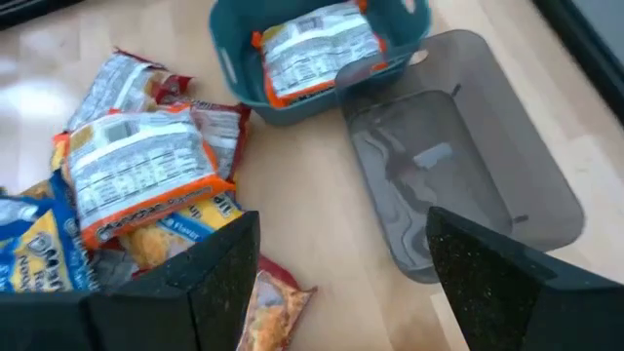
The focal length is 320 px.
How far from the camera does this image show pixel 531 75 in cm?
34.3

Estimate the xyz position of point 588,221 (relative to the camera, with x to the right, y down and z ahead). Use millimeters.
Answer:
(257, 43, 290)

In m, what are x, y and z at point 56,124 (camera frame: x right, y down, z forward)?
(-0.343, -0.069, 0.416)

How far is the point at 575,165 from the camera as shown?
30.7 centimetres

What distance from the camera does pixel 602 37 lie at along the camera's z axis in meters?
0.341

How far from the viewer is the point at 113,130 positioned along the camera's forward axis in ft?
0.920

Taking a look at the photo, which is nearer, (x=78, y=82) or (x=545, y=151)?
(x=545, y=151)

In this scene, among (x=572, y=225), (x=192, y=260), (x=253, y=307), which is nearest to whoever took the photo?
(x=192, y=260)

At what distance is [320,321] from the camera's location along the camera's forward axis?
0.974ft

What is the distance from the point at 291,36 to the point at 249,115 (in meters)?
0.098

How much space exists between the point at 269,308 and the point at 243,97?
0.198 m

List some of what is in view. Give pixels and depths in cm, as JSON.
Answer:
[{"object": "teal plastic tray", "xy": [234, 67], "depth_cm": 33.9}, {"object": "grey translucent plastic tray", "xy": [487, 185], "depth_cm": 31.4}]

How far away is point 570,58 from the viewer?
0.341 meters

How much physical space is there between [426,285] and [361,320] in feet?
0.228

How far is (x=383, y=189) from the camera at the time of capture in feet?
1.076

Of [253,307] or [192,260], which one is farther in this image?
[253,307]

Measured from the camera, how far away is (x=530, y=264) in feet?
0.224

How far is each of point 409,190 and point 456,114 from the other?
0.102m
